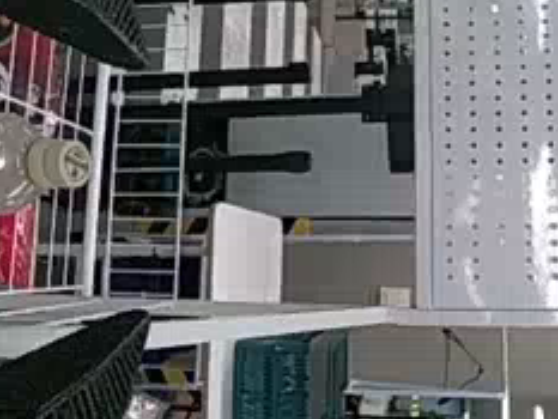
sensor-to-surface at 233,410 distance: 1.33 m.
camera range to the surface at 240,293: 1.39 m.
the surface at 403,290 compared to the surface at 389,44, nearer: The surface at 403,290.
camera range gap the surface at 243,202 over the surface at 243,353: 1.04 m.
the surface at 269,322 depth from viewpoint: 0.38 m.
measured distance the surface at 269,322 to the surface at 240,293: 1.02 m.
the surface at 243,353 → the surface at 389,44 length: 9.23 m.
